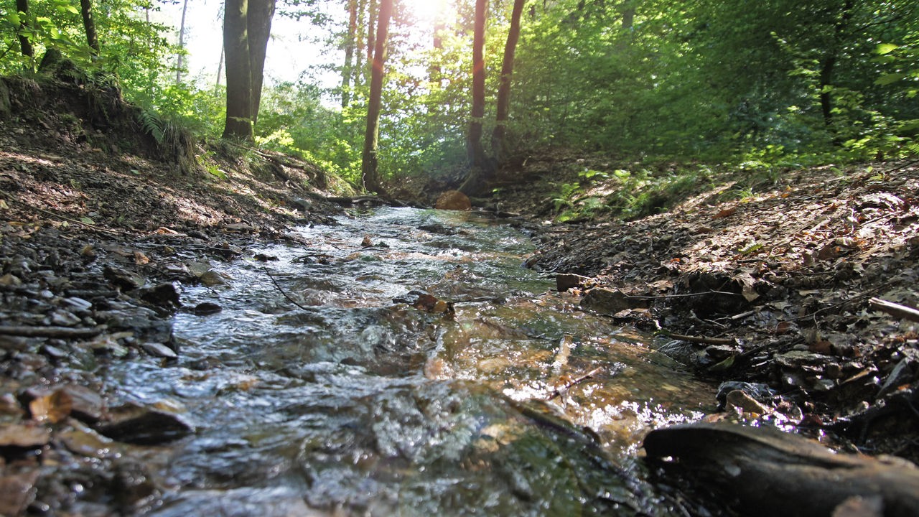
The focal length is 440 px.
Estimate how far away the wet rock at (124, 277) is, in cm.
285.0
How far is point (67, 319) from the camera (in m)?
2.131
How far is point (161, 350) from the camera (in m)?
2.156
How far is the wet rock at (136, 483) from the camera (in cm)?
131.7
